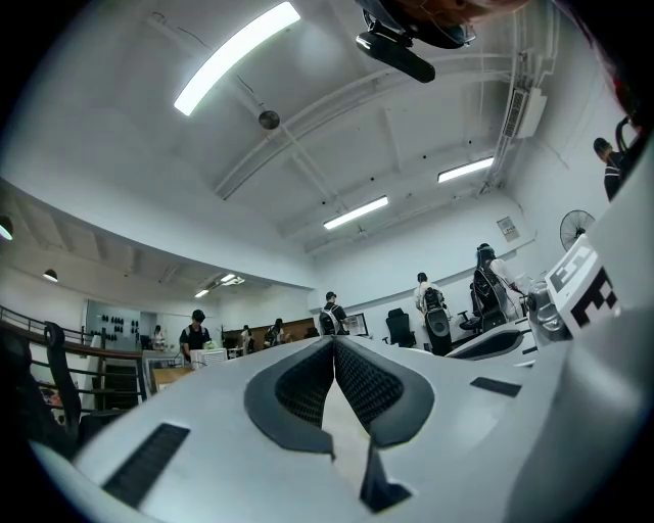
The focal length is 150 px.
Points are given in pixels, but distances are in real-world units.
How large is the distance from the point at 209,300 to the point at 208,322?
2.442 feet

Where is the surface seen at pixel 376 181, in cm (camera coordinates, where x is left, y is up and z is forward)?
(-84.7, 147.1, 259.5)

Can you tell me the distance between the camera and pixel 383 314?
128.51 inches

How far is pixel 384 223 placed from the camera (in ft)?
10.94

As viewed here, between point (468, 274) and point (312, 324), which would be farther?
point (312, 324)

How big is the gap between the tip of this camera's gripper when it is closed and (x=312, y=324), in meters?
4.20

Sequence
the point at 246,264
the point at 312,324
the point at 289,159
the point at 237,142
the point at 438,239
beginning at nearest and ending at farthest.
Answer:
the point at 237,142 → the point at 289,159 → the point at 246,264 → the point at 438,239 → the point at 312,324

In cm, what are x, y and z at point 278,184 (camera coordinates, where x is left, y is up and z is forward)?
(86.3, 128.0, 234.5)

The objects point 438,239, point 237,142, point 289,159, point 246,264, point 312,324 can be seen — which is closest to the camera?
point 237,142

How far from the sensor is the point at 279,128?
147.0 cm

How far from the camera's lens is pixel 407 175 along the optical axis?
246.0cm

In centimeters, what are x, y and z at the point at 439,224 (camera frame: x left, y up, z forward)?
(-249.6, 84.5, 305.0)

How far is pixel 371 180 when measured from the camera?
8.455 ft

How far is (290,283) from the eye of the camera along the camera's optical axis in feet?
10.31

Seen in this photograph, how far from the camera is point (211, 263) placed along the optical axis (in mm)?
1744

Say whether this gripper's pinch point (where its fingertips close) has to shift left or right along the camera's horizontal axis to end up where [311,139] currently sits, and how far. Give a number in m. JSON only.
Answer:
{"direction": "left", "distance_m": 0.265}

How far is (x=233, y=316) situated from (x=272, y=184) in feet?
16.23

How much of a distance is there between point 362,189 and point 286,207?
1.50m

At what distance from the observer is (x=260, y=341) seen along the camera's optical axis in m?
4.26

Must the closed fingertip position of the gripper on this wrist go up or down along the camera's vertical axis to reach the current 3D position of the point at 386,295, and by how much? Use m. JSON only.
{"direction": "down", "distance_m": 0.715}

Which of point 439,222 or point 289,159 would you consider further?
point 439,222

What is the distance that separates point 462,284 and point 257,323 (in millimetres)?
5802

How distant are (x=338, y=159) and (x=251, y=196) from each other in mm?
1602

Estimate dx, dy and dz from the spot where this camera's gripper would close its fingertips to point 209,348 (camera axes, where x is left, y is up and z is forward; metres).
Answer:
(1.524, -1.055, 1.390)

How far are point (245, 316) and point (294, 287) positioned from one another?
9.524 feet

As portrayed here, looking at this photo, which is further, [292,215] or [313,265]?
[313,265]

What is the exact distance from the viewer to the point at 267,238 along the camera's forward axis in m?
2.92
